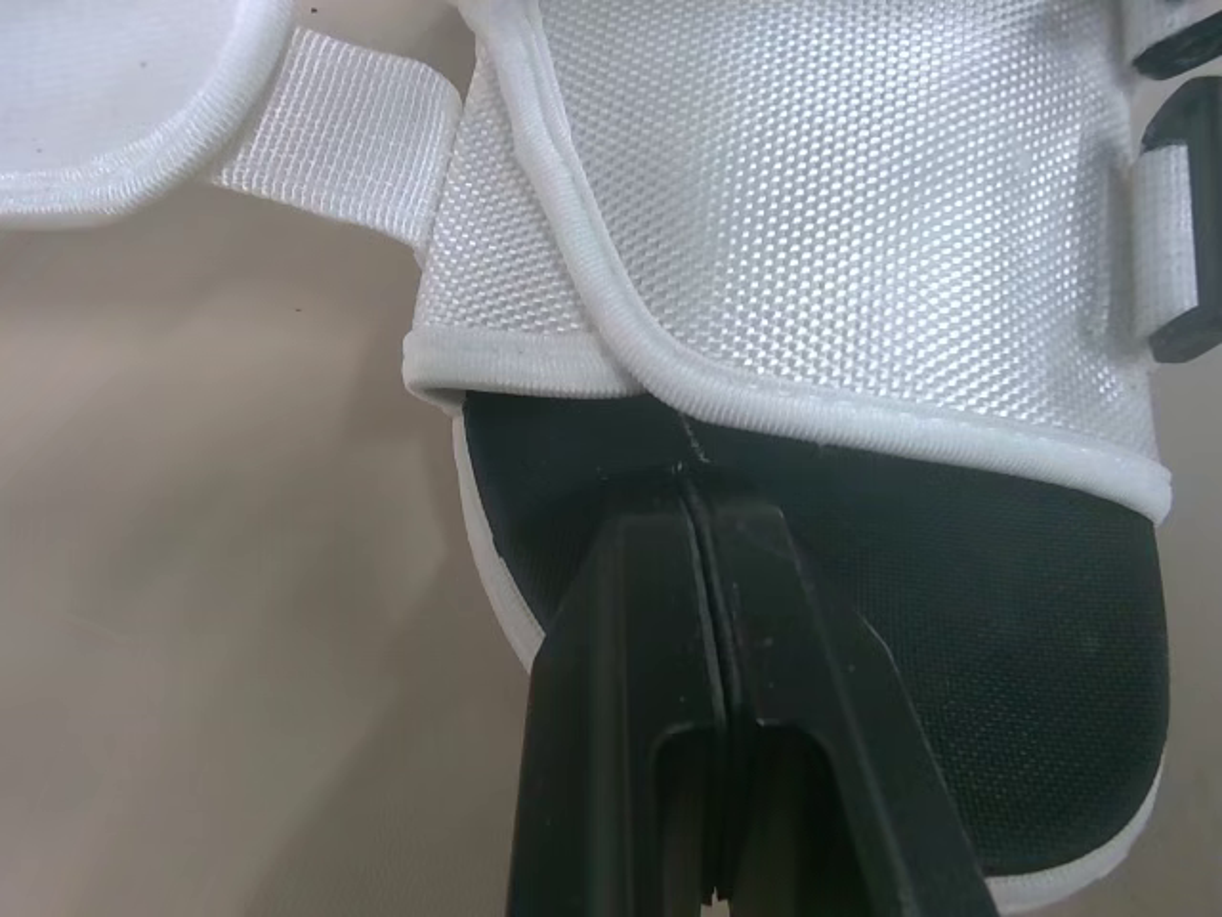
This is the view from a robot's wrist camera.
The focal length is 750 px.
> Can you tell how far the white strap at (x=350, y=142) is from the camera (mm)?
about 105 millimeters
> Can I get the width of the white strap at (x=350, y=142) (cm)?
about 2.5 centimeters
